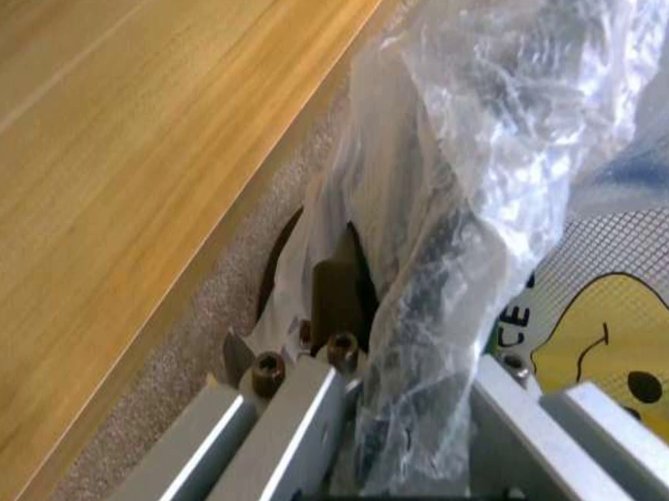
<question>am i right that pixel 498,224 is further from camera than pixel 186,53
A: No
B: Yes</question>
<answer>A</answer>
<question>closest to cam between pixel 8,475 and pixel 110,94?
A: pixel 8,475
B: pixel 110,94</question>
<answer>A</answer>
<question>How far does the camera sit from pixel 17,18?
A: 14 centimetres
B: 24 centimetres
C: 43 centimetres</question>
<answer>B</answer>
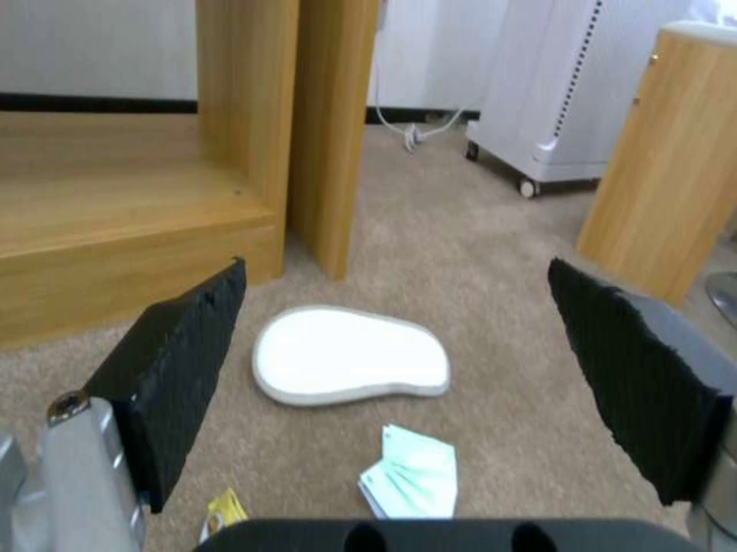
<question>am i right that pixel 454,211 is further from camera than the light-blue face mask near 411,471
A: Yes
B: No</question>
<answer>A</answer>
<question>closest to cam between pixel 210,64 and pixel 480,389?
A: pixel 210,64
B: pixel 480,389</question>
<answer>B</answer>
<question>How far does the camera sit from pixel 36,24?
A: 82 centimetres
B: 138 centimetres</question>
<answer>A</answer>
